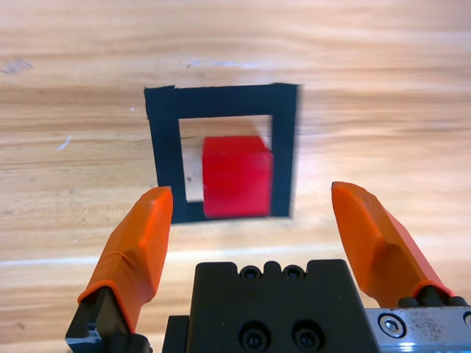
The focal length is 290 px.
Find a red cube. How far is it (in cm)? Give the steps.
Location: (238, 162)
Edge pixels: (202, 176), (271, 176)
Span in the image = 271 - 202 = 69 px
True span ≈ 4.1 cm
Depth = focal length * true span / span in the image = 290 * 4.1 / 69 = 17.2 cm
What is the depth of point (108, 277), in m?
0.085
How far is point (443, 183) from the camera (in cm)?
22.8
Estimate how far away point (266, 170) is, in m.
0.170
